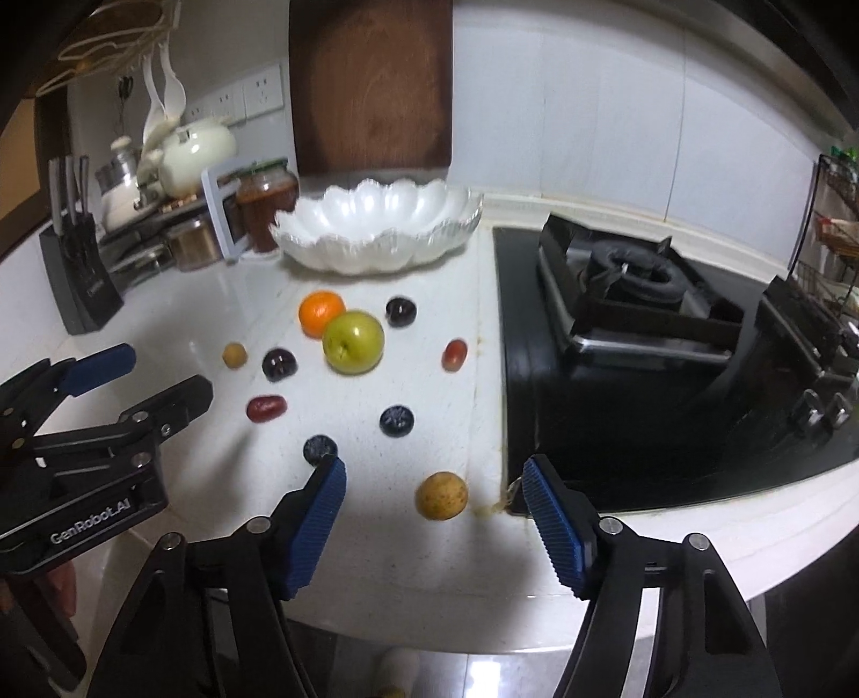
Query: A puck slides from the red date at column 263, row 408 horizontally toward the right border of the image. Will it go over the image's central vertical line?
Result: yes
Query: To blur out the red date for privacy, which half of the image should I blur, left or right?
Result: left
